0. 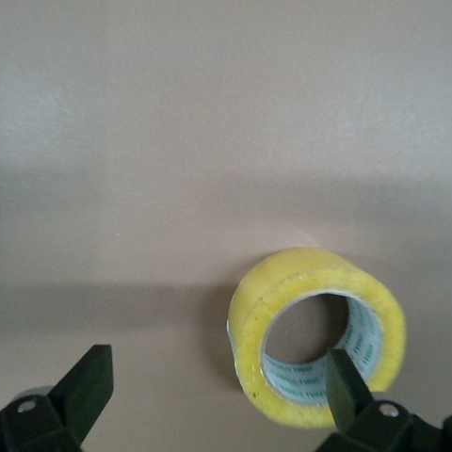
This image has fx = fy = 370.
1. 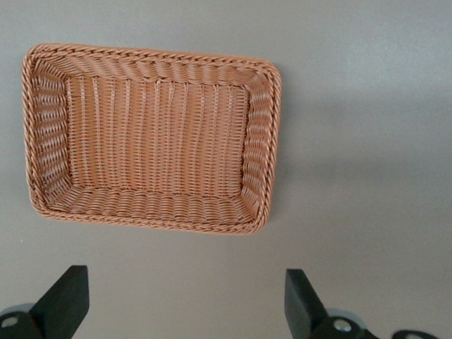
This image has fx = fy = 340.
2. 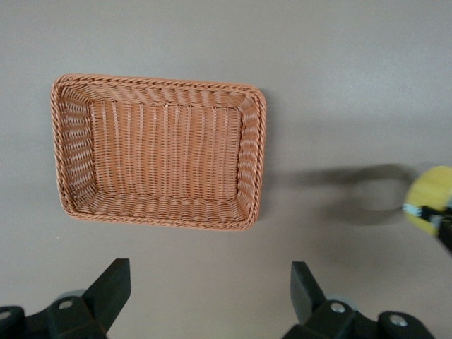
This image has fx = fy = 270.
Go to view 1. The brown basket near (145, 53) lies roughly 34 cm from the fingertips.
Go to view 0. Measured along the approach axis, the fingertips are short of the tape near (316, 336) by 11 cm.
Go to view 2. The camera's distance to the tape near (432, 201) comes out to 35 cm.
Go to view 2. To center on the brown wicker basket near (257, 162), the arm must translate right.
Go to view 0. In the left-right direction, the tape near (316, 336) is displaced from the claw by 7 cm to the right.
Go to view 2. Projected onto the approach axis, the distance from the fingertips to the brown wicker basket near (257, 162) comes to 29 cm.
